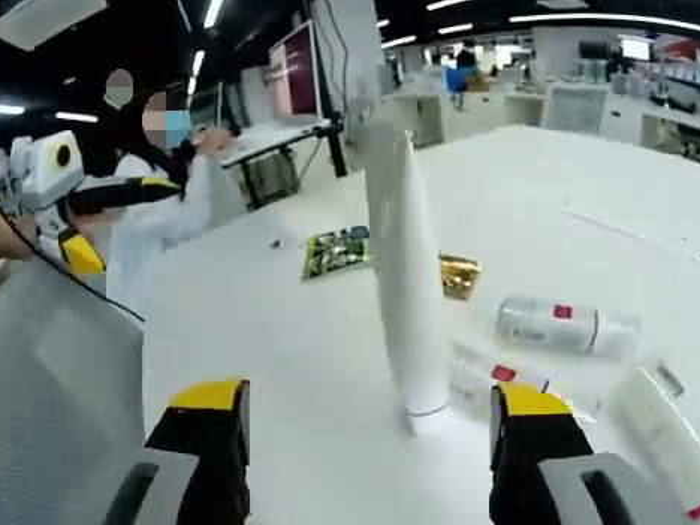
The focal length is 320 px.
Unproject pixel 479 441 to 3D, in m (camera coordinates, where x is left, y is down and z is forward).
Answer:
(-0.081, 0.118, 0.169)

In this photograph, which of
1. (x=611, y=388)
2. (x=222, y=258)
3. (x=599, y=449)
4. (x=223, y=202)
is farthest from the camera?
(x=223, y=202)

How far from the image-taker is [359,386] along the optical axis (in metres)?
0.233

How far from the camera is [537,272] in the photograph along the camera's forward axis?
0.962 ft

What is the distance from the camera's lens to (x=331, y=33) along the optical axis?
3.813 metres

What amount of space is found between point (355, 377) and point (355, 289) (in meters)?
0.120

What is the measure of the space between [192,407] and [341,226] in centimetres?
42.3

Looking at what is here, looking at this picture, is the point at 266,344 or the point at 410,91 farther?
the point at 410,91

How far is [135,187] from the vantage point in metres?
0.293

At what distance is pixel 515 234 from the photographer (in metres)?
0.368

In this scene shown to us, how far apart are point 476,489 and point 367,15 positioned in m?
5.415

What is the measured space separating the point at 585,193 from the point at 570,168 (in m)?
0.150

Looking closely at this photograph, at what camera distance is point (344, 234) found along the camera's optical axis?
0.460 metres

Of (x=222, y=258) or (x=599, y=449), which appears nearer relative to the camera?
(x=599, y=449)

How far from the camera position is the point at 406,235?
10.4cm

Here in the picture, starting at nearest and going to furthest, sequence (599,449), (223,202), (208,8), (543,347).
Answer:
(599,449), (543,347), (223,202), (208,8)

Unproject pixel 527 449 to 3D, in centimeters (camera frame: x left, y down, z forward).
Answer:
(-4.6, 5.1, 6.4)

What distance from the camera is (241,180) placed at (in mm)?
1744

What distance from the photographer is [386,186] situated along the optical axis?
104 mm

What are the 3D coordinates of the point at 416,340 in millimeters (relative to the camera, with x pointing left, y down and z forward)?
(-29, 34, 133)

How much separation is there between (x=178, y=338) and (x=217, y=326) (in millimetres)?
54

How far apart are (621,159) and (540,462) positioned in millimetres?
822

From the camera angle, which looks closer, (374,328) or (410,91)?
(374,328)
